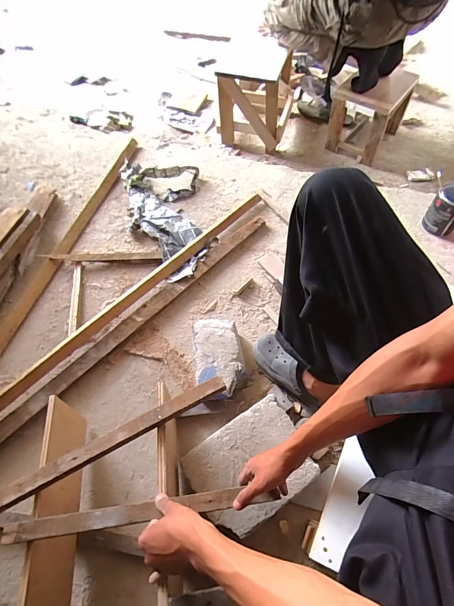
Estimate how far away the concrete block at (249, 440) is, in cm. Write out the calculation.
Edges: (192, 490), (290, 420)
Actual span ≈ 26.4 cm
Span in pixels = √((290 - 192)² + (490 - 420)²) = 120 px
Focal length ≈ 320 px
Distance from the camera = focal length × actual span / span in pixels = 320 × 26.4 / 120 = 70.4 cm
